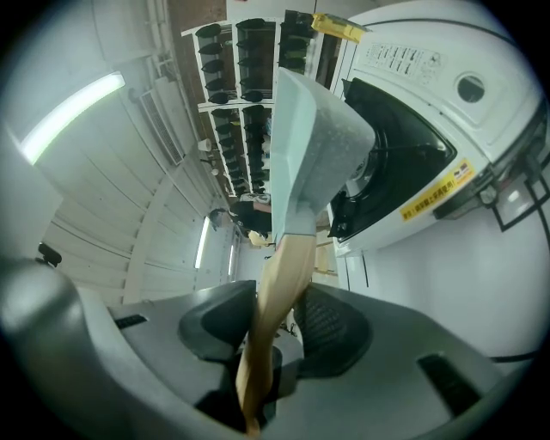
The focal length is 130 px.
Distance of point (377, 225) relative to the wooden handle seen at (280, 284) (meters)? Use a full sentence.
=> The vector from the wooden handle seen at (280, 284) to point (377, 225) has a length of 0.126 m.
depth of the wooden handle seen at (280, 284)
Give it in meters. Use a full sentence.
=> The camera sees the wooden handle seen at (280, 284) at a depth of 0.077 m.
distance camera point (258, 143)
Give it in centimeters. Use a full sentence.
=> Measured from the camera, point (258, 143) is 169.7 cm away.
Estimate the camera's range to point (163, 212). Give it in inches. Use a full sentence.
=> Measured from the camera, point (163, 212) is 70.2 in away.
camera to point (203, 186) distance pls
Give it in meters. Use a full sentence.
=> The camera sees point (203, 186) at a depth of 3.035 m.
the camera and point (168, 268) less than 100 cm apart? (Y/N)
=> N.
